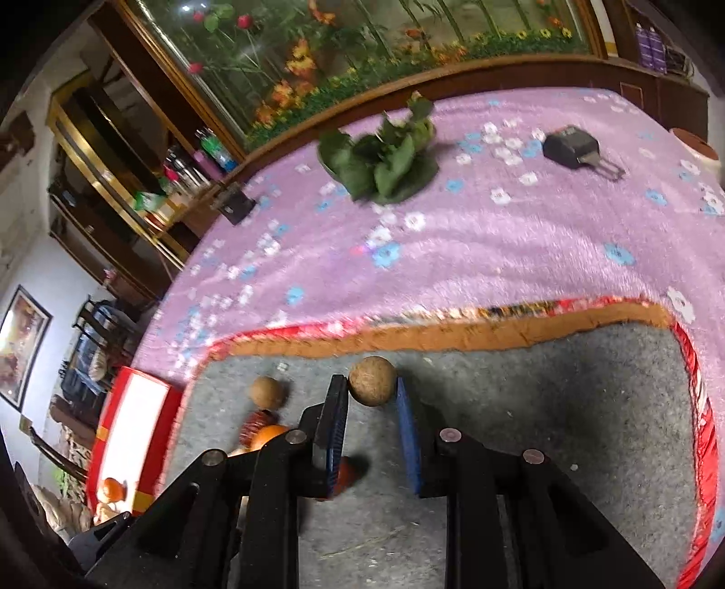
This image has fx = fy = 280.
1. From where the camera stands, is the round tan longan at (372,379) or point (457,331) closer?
the round tan longan at (372,379)
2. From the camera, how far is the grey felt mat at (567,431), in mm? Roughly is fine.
93 mm
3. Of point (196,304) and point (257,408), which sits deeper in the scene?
point (196,304)
